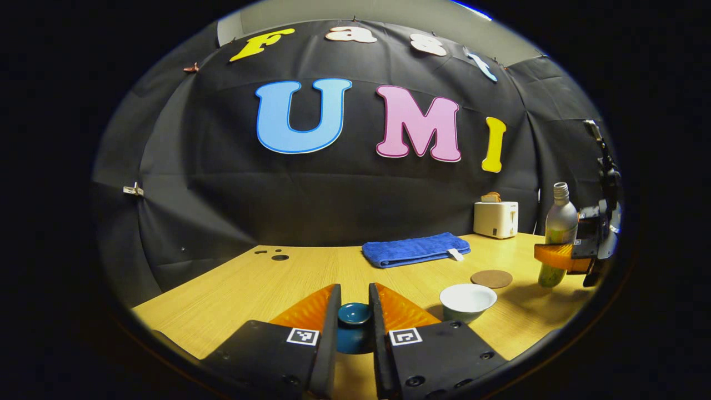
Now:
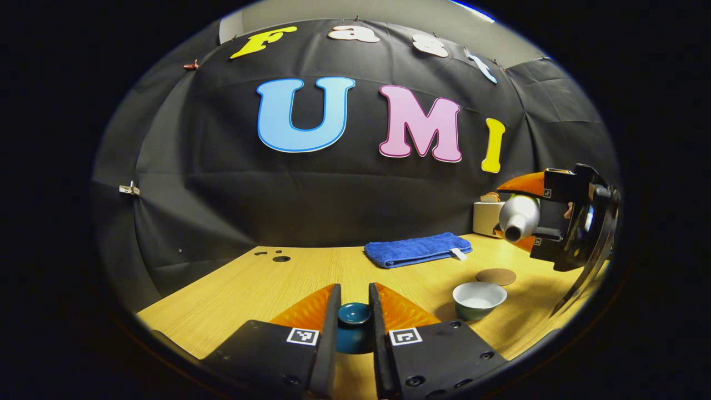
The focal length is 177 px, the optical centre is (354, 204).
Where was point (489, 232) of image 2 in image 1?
[489, 232]
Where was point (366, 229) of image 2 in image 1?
[366, 229]
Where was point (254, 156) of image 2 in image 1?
[254, 158]
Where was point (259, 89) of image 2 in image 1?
[257, 91]
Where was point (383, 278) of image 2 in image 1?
[379, 278]
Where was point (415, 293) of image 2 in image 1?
[410, 293]
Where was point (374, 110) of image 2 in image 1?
[371, 110]
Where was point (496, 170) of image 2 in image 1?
[497, 169]
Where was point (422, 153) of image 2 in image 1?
[420, 153]
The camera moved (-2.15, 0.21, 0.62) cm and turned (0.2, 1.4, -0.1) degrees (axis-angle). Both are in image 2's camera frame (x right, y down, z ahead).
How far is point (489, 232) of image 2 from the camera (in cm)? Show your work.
Match in image 1: (489, 232)
Lens distortion: too large to triangulate
Depth by eye: about 60.1 cm
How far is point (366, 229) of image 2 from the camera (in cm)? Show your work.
Match in image 1: (366, 229)
Lens distortion: small
Without the rotation = (366, 229) rotated by (-0.2, -1.4, 0.1) degrees = (362, 230)
Parallax in x = 362 - 366 = -4 px, too small to triangulate
Depth by eye: about 62.1 cm
